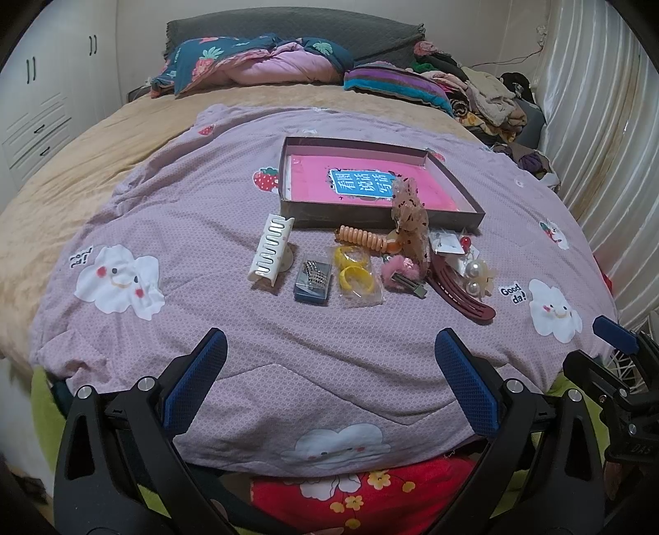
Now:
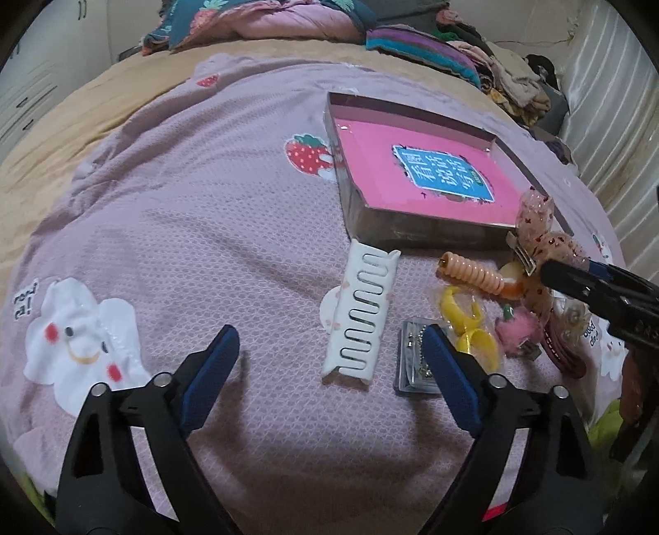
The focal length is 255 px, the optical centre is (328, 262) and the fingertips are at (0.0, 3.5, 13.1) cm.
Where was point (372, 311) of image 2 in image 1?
[275, 245]
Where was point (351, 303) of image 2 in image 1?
[265, 241]
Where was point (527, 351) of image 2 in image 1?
[408, 287]
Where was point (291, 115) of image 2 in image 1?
[262, 154]
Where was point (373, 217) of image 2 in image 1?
[287, 206]
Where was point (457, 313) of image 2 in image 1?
[341, 258]
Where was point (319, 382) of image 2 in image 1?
[249, 287]
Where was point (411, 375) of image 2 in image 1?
[302, 288]
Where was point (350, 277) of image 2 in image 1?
[264, 230]
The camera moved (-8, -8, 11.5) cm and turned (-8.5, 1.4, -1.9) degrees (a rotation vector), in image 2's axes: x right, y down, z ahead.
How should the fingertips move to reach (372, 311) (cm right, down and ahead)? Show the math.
Same point in image 1: (275, 245)
Lens distortion: small
With the camera's turn undone = (275, 245) rotated by (8.5, -1.4, 1.9) degrees = (268, 204)
Shift in y = 204 - 311 = -107 px
Pixels from centre = 204 - 262 = -58 px
Depth = (focal length * move down - pixels from centre * move ahead) / shift = (255 * (-8) - (-58) * 11.5) / (-107) = (-2040 - (-667)) / (-107) = -1373 / (-107) = 12.8 cm
Right of the camera = (x - centre x) * depth / focal length = (372 - 328) * 12.8 / 255 = 2.2 cm
Down from the camera = (y - centre y) * depth / focal length = (311 - 262) * 12.8 / 255 = 2.5 cm
Offset = (right, down, depth) - fingertips = (2.2, 2.5, 12.8) - (0.0, 3.5, 13.1) = (2.2, -1.0, -0.3) cm
Between the fingers? maybe
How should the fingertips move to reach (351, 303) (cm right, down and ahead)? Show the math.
Same point in image 1: (265, 241)
Lens distortion: small
With the camera's turn undone = (265, 241) rotated by (8.5, -1.4, 1.9) degrees = (258, 200)
Shift in y = 200 - 303 = -103 px
Pixels from centre = 200 - 262 = -62 px
Depth = (focal length * move down - pixels from centre * move ahead) / shift = (255 * (-8) - (-62) * 11.5) / (-103) = (-2040 - (-713)) / (-103) = -1327 / (-103) = 12.9 cm
Right of the camera = (x - centre x) * depth / focal length = (351 - 328) * 12.9 / 255 = 1.2 cm
Down from the camera = (y - centre y) * depth / focal length = (303 - 262) * 12.9 / 255 = 2.1 cm
Offset = (right, down, depth) - fingertips = (1.2, 2.1, 12.9) - (0.0, 3.5, 13.1) = (1.2, -1.4, -0.2) cm
Between the fingers? maybe
